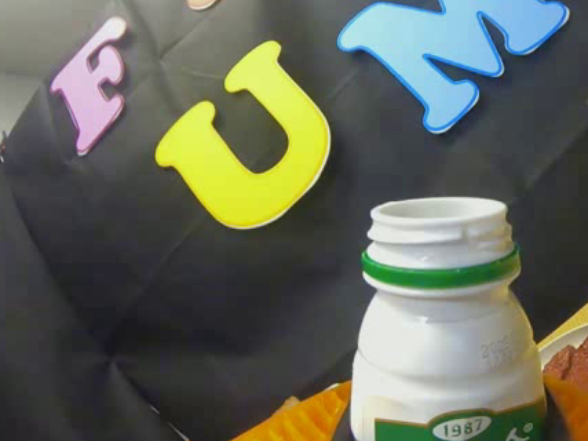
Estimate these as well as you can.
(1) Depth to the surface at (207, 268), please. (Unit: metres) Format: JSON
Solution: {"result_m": 0.839}
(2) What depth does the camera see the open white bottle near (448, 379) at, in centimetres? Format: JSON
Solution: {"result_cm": 9.3}
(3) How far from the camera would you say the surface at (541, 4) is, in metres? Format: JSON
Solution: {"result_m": 0.590}
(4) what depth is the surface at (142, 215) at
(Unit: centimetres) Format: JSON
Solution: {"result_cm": 91.7}
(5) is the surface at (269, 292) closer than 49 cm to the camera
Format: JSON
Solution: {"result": false}
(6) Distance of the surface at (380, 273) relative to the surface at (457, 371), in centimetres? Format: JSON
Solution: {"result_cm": 3.2}
